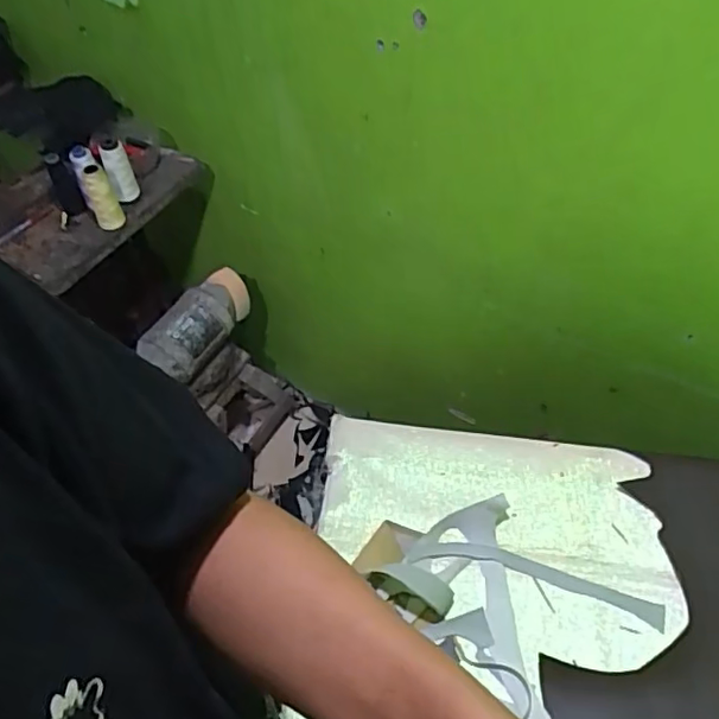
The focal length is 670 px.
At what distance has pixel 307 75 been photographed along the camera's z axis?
1091mm

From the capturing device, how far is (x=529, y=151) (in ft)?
3.354

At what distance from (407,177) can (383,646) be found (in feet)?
2.983

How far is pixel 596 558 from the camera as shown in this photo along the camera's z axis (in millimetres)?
755

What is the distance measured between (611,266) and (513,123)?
0.850ft

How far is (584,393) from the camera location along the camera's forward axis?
1.139m

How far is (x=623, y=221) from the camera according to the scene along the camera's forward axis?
916 mm

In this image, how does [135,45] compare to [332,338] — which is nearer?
[135,45]

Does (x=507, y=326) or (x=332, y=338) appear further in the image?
(x=332, y=338)

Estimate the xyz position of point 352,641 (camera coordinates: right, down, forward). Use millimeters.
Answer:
(-3, 142, 338)

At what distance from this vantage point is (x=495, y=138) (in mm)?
1027

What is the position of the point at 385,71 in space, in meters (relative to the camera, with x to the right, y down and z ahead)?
(0.037, -0.417, 0.971)

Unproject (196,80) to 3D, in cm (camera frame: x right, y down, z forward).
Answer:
(-30.4, -52.0, 124.8)

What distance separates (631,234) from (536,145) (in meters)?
0.206

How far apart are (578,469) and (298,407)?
40.11 inches

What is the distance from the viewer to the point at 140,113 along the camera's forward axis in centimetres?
133.4

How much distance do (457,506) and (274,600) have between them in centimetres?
45.8

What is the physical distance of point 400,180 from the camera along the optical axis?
3.712 ft

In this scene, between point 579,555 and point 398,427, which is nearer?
point 579,555

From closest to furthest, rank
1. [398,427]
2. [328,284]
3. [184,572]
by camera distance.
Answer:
[184,572] < [398,427] < [328,284]

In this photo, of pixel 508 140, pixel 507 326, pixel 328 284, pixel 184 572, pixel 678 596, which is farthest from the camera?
pixel 328 284

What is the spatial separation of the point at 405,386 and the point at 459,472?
65.2 centimetres

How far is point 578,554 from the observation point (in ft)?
2.491
